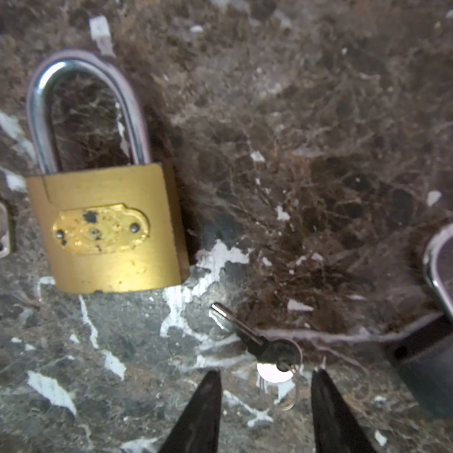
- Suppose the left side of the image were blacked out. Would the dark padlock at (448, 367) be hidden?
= no
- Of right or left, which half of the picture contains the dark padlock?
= right
